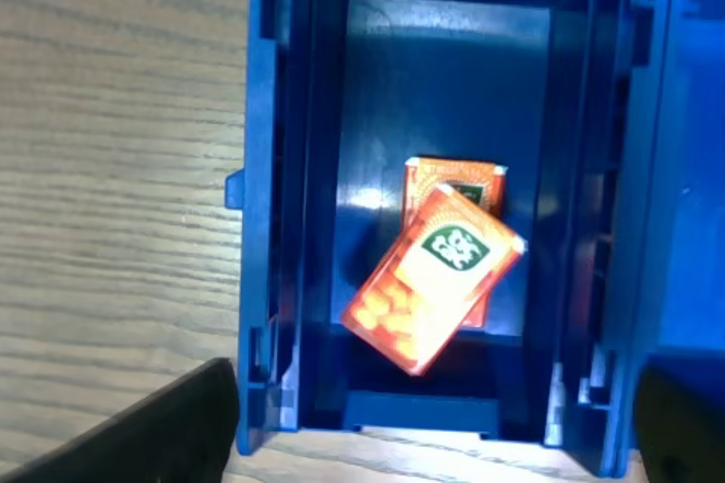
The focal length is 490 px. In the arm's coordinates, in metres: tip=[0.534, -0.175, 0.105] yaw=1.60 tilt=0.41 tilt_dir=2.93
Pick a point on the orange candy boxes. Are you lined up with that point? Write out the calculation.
Orange candy boxes: pixel (435, 285)
Going straight down, the gripper lands at: (419, 313)
Gap right in the image ≈ 0.005 m
Gap up in the image ≈ 0.009 m
Image right, in the arm's axes = (cos(yaw), sin(yaw)) = (cos(1.60), sin(1.60)) = (-0.029, 1.000)
Image up, in the arm's axes = (-sin(yaw), cos(yaw)) = (-1.000, -0.029)
Move = gap right * image right + gap up * image up = 0.005 * (-0.029, 1.000) + 0.009 * (-1.000, -0.029) = (-0.009, 0.005) m
New position = tip + move = (0.534, -0.175) + (-0.009, 0.005) = (0.525, -0.170) m
Length of the move = sqrt((-0.009)^2 + 0.005^2) = 0.010 m
Lined up (within 0.02 m)? 0.010 < 0.02, so yes
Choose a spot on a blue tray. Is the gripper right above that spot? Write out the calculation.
Blue tray: pixel (268, 165)
Going straight down, the gripper lands at: (419, 313)
Gap right in the image ≈ -0.035 m
Gap up in the image ≈ 0.045 m
Image right, in the arm's axes = (cos(yaw), sin(yaw)) = (cos(1.60), sin(1.60)) = (-0.029, 1.000)
Image up, in the arm's axes = (-sin(yaw), cos(yaw)) = (-1.000, -0.029)
Move = gap right * image right + gap up * image up = -0.035 * (-0.029, 1.000) + 0.045 * (-1.000, -0.029) = (-0.044, -0.036) m
New position = tip + move = (0.534, -0.175) + (-0.044, -0.036) = (0.490, -0.211) m
Length of the move = sqrt((-0.044)^2 + (-0.036)^2) = 0.057 m
Lined up (within 0.02 m)? 0.057 >= 0.02, so no
